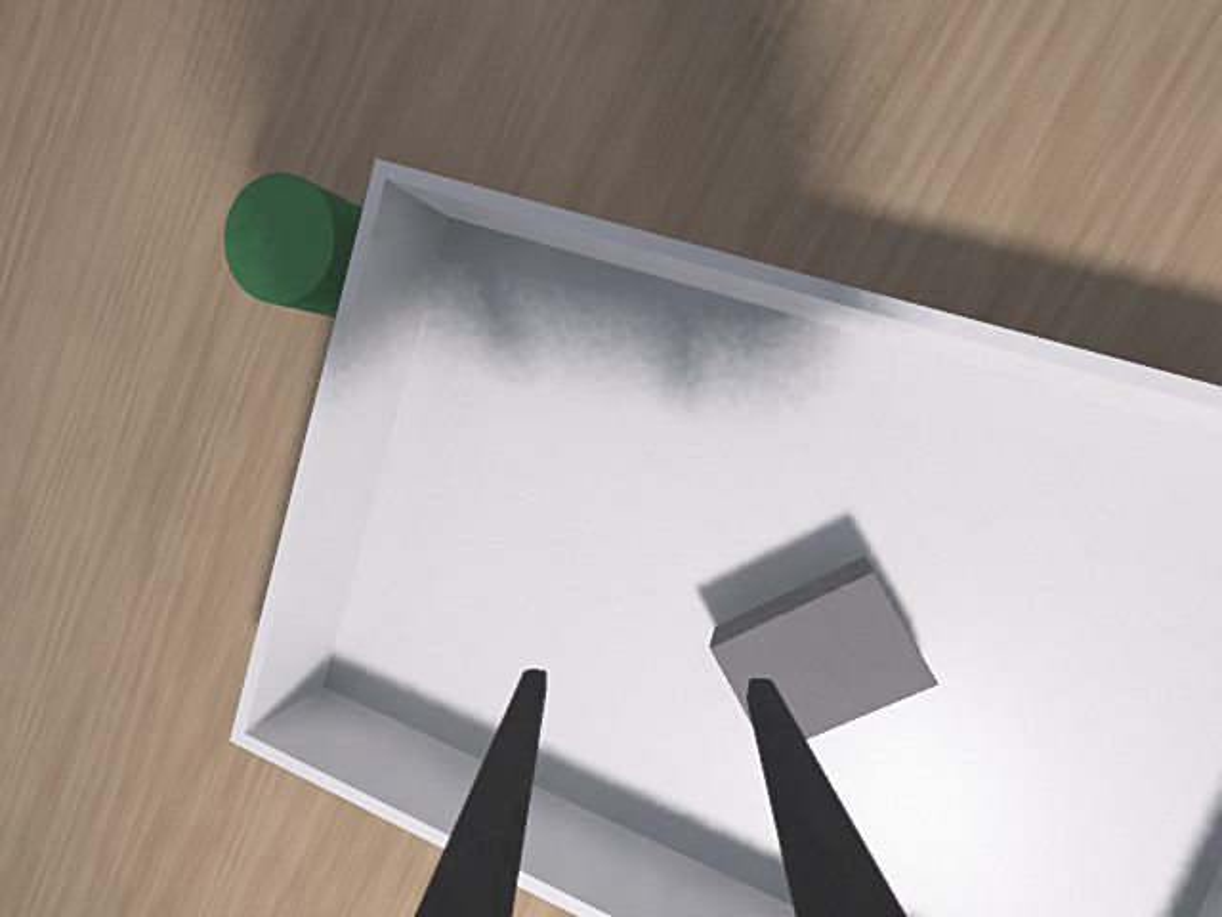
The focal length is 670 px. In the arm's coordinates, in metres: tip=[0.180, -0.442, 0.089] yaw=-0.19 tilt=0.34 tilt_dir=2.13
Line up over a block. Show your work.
Block: at (825, 650)
Where the gripper would land: (696, 582)
Offset right in the picture ~ 0.038 m
Offset up in the picture ~ -0.011 m
Picture right, in the arm's axes = (cos(yaw), sin(yaw)) = (cos(-0.19), sin(-0.19)) = (0.982, -0.189)
Picture up, in the arm's axes = (-sin(yaw), cos(yaw)) = (0.189, 0.982)
Move = offset right * picture right + offset up * picture up = 0.038 * (0.982, -0.189) + (-0.011) * (0.189, 0.982) = (0.035, -0.018) m
New position = tip + move = (0.180, -0.442) + (0.035, -0.018) = (0.215, -0.460) m
Distance to move = sqrt(0.035**2 + (-0.018)**2) = 0.039 m
Lined up to begin with (within 0.02 m)? 0.039 >= 0.02, so no
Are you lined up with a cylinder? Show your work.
Cylinder: at (291, 243)
Where the gripper would land: (696, 582)
Offset right in the picture ~ -0.116 m
Offset up in the picture ~ 0.096 m
Picture right, in the arm's axes = (cos(yaw), sin(yaw)) = (cos(-0.19), sin(-0.19)) = (0.982, -0.189)
Picture up, in the arm's axes = (-sin(yaw), cos(yaw)) = (0.189, 0.982)
Move = offset right * picture right + offset up * picture up = -0.116 * (0.982, -0.189) + 0.096 * (0.189, 0.982) = (-0.096, 0.116) m
New position = tip + move = (0.180, -0.442) + (-0.096, 0.116) = (0.084, -0.326) m
Distance to move = sqrt((-0.096)**2 + 0.116**2) = 0.151 m
Lined up (within 0.02 m)? 0.151 >= 0.02, so no
